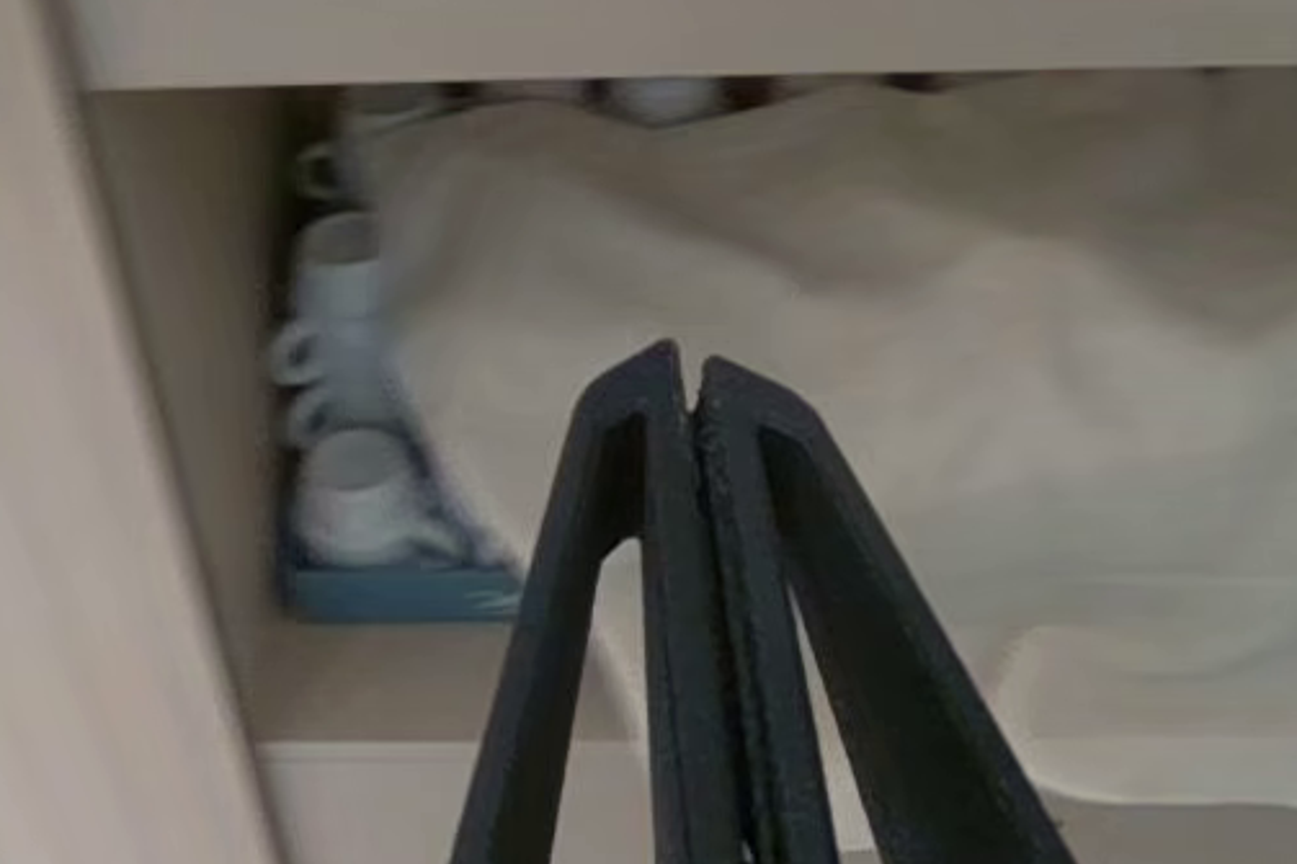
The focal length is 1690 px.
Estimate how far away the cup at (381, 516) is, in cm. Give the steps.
Physical size ≈ 7.2 cm
Endpoints: (381, 432), (381, 566)
Size in the image = 566 - 432 = 134 px
Depth = focal length × physical size / size in the image = 1690 × 7.2 / 134 = 90.8 cm
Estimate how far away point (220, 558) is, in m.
0.800
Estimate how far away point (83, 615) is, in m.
0.780
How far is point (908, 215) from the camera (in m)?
0.823
